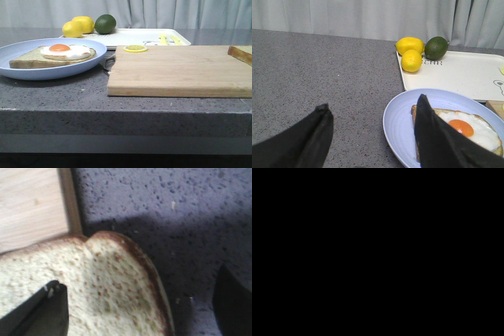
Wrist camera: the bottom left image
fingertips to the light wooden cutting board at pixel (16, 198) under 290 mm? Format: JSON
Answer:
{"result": true}
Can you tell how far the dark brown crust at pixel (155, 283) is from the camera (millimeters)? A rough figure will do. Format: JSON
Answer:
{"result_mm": 137}
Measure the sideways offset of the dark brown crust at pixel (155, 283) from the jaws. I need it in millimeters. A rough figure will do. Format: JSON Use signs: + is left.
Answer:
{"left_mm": -9}
